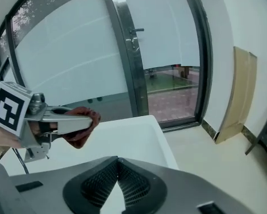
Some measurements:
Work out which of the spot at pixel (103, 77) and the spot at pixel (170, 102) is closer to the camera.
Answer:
The spot at pixel (103, 77)
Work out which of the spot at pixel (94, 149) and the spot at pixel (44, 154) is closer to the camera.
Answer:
The spot at pixel (44, 154)
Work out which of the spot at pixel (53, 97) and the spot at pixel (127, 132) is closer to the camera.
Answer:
The spot at pixel (127, 132)
